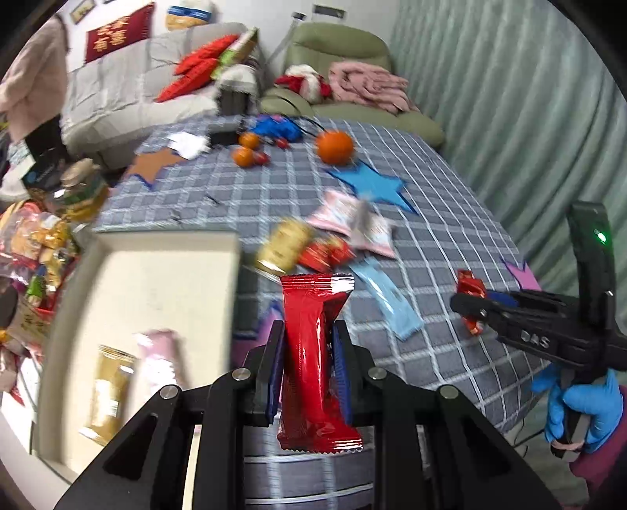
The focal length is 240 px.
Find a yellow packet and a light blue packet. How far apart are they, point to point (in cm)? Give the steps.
Yellow packet: at (286, 243), depth ≈ 26.8 cm
Light blue packet: at (388, 302), depth ≈ 24.0 cm
Difference across the image ≈ 12.5 cm
Depth difference = 26.8 − 24.0 = 2.8 cm
Straight-line distance = √(difference across the image² + depth difference²) = √(12.5² + 2.8²) = 12.8 cm
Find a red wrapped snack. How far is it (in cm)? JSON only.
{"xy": [325, 251], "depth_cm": 24.9}
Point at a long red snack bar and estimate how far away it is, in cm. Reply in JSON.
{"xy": [313, 372], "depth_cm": 9.7}
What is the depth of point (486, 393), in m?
0.185
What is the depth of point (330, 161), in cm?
40.9
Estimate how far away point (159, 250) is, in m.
0.250
